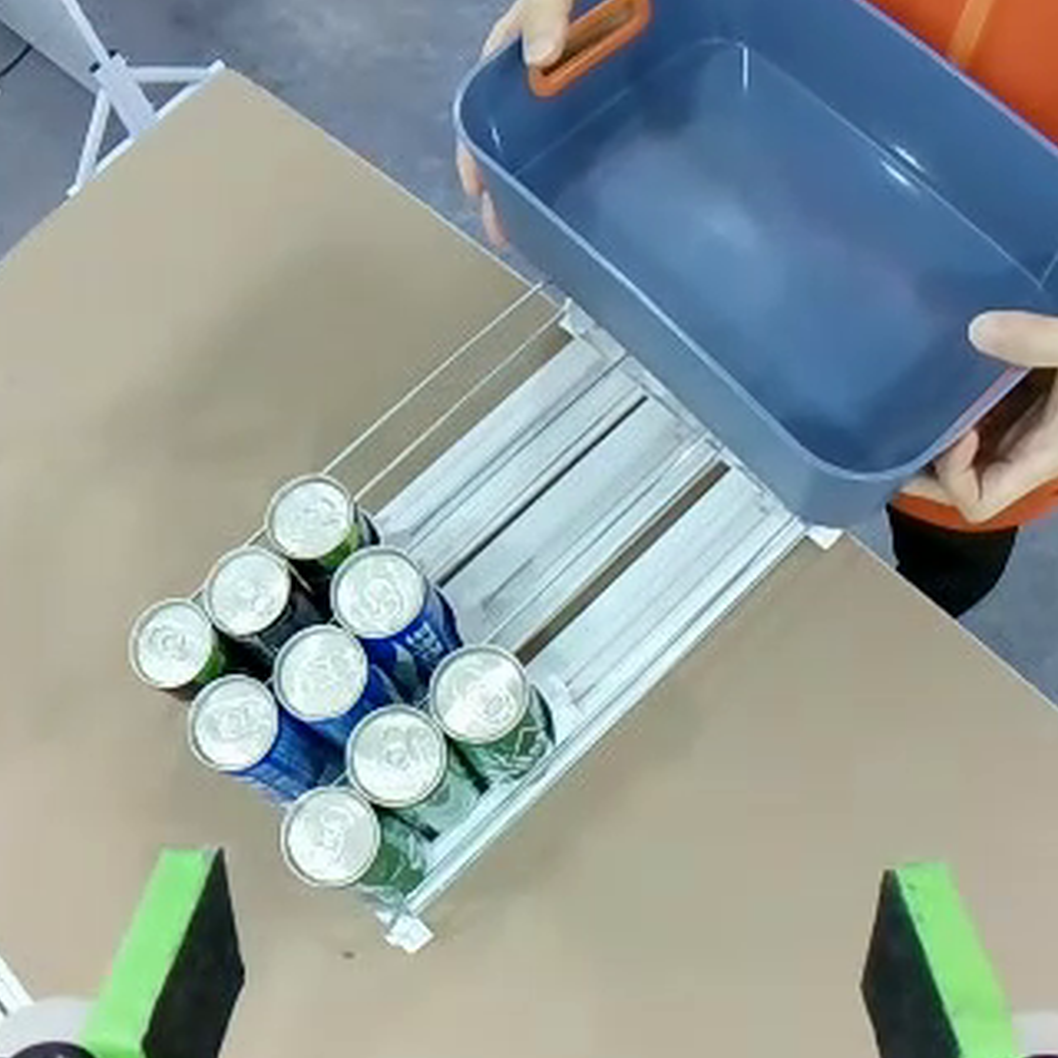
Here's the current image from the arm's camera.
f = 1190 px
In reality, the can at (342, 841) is four centimetres wide.
